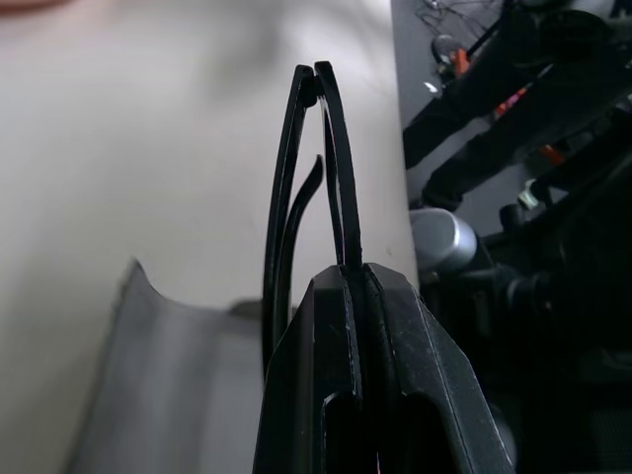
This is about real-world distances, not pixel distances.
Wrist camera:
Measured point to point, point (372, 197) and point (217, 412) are 169 mm apart.
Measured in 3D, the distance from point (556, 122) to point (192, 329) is 933 mm.
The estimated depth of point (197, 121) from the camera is 225 mm.
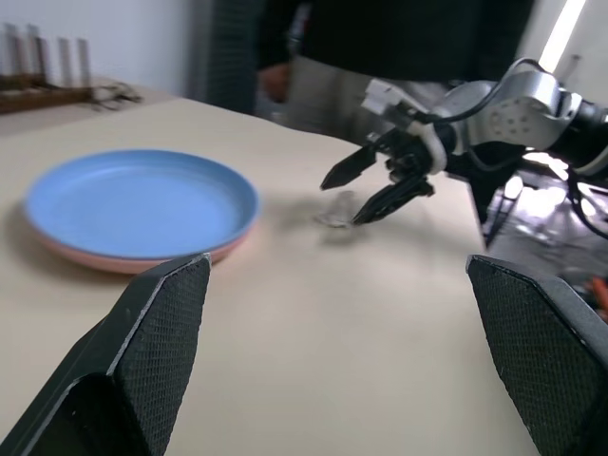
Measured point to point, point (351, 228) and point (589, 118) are 247 mm apart.
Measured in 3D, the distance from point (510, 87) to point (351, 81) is 531 mm.
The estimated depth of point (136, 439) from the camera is 62 mm.
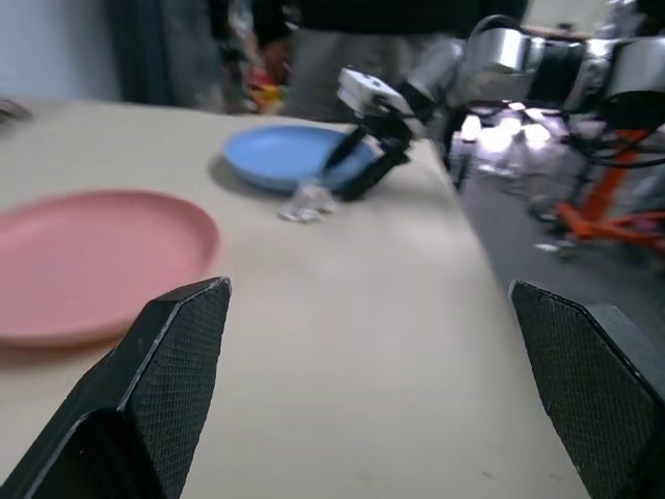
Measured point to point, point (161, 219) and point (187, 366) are 327 mm apart.
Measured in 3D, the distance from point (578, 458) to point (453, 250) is 323 mm.
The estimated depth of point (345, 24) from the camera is 859 mm.
